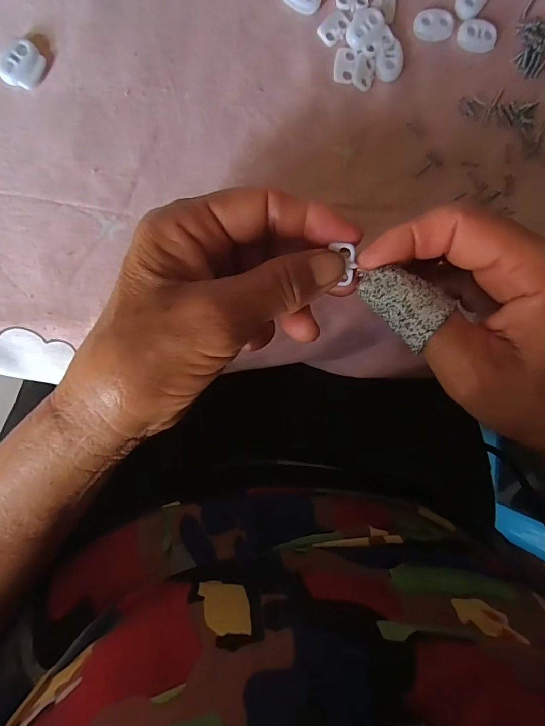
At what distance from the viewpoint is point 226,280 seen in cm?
14.7

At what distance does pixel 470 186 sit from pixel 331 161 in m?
0.084

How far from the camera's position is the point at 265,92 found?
0.697 feet

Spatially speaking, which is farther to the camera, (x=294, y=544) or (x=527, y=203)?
(x=527, y=203)

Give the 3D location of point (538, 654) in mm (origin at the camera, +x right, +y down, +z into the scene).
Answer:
(103, 114, 160)

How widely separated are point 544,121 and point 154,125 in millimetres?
226

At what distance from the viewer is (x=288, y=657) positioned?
0.138 meters

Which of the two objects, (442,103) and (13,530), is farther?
(442,103)

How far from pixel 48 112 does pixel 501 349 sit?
240 millimetres

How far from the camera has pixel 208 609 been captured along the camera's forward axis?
0.159 metres

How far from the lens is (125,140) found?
0.203 meters

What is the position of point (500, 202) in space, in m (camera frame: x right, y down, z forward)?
(0.136, -0.096, 0.237)

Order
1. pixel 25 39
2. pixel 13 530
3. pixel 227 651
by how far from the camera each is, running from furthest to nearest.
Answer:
pixel 25 39 → pixel 13 530 → pixel 227 651

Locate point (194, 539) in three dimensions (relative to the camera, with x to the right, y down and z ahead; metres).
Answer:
(-0.040, 0.090, 0.207)

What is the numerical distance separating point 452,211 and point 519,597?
174 millimetres

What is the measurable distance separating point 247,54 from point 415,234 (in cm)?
14.2

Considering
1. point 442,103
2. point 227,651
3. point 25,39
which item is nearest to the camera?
point 227,651

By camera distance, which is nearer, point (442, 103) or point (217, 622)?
point (217, 622)

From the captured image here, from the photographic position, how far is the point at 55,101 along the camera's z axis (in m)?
0.198

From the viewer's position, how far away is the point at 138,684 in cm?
13.7

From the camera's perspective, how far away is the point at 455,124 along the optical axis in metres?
0.228

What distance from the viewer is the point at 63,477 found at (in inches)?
6.22

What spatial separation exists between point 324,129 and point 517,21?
0.428ft
